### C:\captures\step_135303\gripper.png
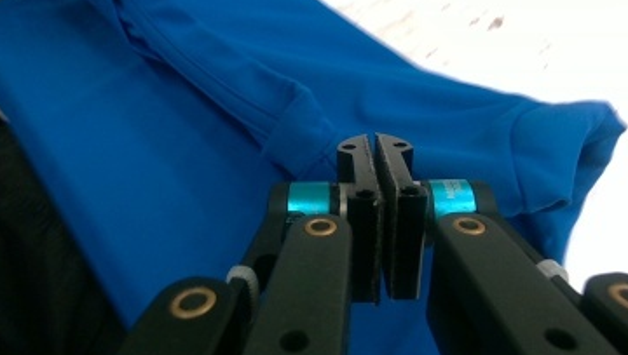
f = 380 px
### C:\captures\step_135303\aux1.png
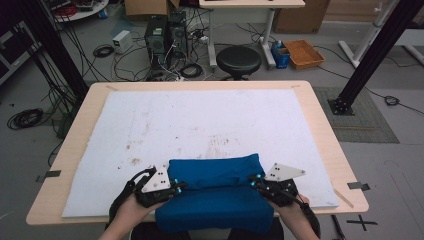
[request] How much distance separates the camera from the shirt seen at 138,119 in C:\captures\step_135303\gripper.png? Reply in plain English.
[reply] The z-distance from the camera to the shirt seen at 138,119 in C:\captures\step_135303\gripper.png is 215 mm.
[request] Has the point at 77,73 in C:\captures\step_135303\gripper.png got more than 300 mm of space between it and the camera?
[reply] no
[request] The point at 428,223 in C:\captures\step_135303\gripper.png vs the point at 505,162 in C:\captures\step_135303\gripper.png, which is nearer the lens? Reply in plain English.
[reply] Of the point at 428,223 in C:\captures\step_135303\gripper.png and the point at 505,162 in C:\captures\step_135303\gripper.png, the camera is closer to the point at 428,223 in C:\captures\step_135303\gripper.png.
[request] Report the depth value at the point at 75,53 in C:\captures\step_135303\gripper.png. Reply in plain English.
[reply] The photo places the point at 75,53 in C:\captures\step_135303\gripper.png at a depth of 241 mm.
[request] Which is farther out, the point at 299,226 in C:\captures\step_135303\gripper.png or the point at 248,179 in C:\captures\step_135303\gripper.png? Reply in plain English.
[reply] Of the point at 299,226 in C:\captures\step_135303\gripper.png and the point at 248,179 in C:\captures\step_135303\gripper.png, the camera is farther from the point at 248,179 in C:\captures\step_135303\gripper.png.
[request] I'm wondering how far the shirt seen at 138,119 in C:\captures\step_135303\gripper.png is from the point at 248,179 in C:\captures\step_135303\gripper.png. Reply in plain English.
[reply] Going straight from the point at 248,179 in C:\captures\step_135303\gripper.png to the shirt seen at 138,119 in C:\captures\step_135303\gripper.png covers 77 mm.
